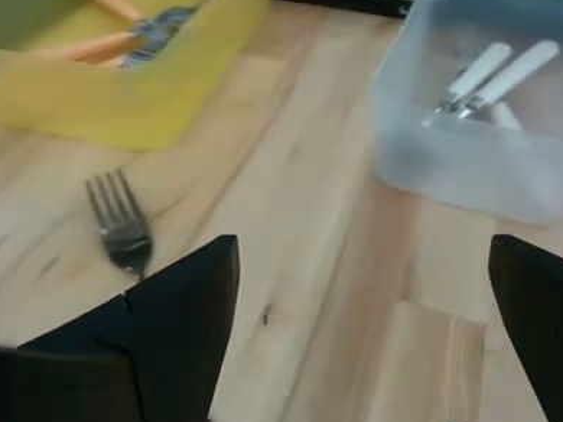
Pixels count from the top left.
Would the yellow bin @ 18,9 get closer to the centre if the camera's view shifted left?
Yes

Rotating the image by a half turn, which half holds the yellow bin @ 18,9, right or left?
Right

